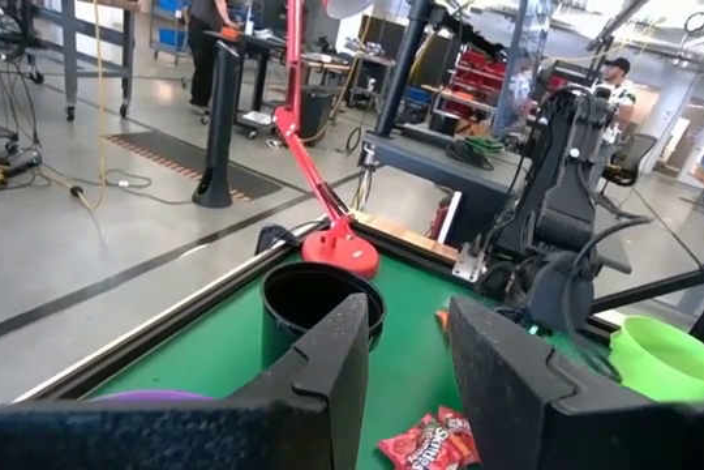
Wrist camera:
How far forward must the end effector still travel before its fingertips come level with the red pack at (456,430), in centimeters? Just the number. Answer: 28.3
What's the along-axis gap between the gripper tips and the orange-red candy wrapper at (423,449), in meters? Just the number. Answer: 0.250
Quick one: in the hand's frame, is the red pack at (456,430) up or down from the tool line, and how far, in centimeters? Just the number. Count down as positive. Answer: 31.5
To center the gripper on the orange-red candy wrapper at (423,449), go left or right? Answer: right
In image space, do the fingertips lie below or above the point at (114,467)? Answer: above
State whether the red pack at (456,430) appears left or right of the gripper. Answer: right
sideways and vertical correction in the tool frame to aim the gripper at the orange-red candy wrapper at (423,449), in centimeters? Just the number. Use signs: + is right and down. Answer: 4.3, 30.9
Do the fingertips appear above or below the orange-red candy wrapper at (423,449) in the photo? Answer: above
